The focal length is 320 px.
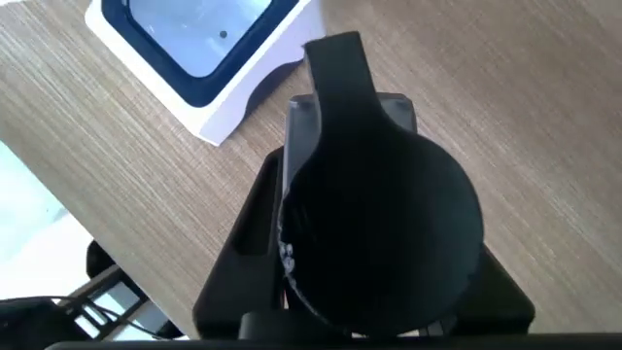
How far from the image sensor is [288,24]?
0.489 feet

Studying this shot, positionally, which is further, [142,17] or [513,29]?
[513,29]

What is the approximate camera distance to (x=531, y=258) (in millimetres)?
214

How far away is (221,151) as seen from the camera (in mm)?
222

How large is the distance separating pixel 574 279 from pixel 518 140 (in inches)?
4.01

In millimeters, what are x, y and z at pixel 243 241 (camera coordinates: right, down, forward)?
(-18, 18, 84)

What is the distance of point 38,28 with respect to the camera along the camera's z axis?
228 millimetres

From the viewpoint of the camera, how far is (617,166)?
0.21m

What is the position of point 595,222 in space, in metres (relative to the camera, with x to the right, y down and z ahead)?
(0.192, 0.033, 0.211)

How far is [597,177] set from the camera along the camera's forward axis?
211 millimetres

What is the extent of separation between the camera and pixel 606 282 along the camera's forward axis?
212mm

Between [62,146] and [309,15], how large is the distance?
203mm

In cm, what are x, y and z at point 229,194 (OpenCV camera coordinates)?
(-5.7, 1.5, 22.3)

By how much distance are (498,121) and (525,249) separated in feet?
0.29

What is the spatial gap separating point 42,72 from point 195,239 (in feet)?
0.54

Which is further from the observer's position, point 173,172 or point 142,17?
point 173,172

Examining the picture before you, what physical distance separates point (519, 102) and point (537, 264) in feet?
0.36

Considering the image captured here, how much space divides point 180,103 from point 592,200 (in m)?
0.27

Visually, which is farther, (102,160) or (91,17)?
(102,160)

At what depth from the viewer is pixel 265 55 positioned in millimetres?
156

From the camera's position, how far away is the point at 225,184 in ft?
0.73
